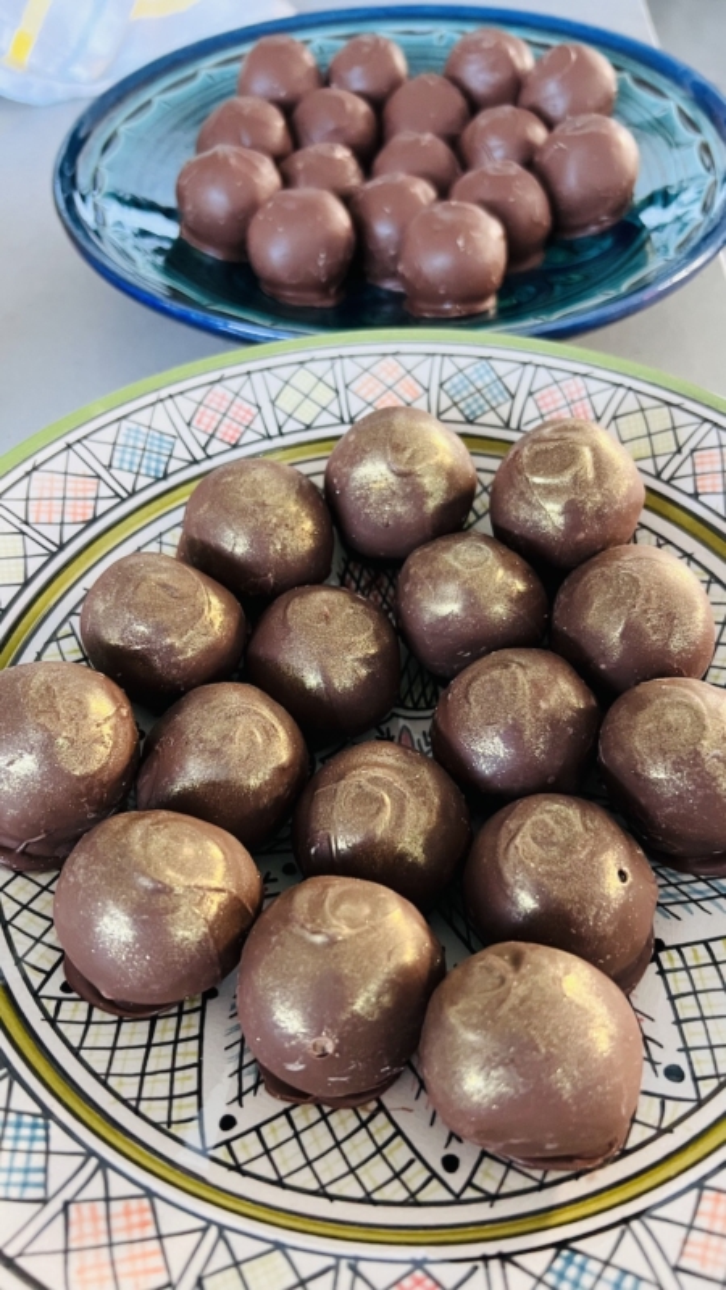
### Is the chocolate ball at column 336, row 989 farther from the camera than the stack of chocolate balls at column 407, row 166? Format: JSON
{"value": false}

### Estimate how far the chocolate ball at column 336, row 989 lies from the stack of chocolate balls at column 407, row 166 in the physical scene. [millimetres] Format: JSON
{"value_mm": 256}

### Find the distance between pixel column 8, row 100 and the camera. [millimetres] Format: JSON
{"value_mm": 509}

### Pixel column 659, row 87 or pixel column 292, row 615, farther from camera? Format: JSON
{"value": "pixel column 659, row 87"}

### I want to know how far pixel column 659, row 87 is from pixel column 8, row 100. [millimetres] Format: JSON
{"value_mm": 215}

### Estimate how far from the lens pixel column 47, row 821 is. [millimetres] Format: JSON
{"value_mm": 272}

